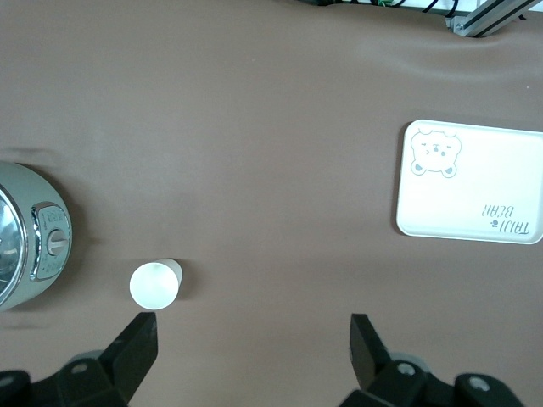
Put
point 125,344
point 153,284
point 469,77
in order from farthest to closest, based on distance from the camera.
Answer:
1. point 469,77
2. point 153,284
3. point 125,344

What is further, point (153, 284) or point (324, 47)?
point (324, 47)

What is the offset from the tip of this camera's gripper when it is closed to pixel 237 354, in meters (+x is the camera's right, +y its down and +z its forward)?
(-0.060, 0.219, 0.460)

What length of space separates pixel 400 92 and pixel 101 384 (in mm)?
662

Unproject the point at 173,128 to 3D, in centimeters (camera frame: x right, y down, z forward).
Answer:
(-18.3, -14.3, 59.6)

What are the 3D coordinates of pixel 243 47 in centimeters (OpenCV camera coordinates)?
(-5.5, -29.1, 59.8)

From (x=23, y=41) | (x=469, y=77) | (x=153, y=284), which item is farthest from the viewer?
(x=469, y=77)

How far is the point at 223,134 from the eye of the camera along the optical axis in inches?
23.75

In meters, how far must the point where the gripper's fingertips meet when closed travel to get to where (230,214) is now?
0.455

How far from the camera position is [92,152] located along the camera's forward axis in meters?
0.588

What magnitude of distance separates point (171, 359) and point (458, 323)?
1.858 ft

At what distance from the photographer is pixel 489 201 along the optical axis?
64.6 cm

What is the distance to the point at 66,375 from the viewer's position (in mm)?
101

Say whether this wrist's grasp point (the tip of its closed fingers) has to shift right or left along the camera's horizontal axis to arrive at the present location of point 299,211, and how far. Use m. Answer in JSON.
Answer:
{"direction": "right", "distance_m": 0.059}

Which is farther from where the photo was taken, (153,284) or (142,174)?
(142,174)

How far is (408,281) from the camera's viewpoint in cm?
64.2

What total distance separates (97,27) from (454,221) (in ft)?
2.471

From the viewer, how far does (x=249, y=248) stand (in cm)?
61.7

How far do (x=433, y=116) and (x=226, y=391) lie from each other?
26.06 inches

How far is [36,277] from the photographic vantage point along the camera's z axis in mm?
489

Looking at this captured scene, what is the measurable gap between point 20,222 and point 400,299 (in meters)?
0.649

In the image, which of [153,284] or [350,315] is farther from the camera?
[350,315]

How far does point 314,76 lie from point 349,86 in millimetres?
68

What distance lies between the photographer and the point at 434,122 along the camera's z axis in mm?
627

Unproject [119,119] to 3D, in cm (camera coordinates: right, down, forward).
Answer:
(-27.9, -15.7, 58.8)

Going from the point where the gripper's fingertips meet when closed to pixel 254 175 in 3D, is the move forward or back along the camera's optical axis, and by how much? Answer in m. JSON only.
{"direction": "forward", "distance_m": 0.447}

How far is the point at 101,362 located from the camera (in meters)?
0.113
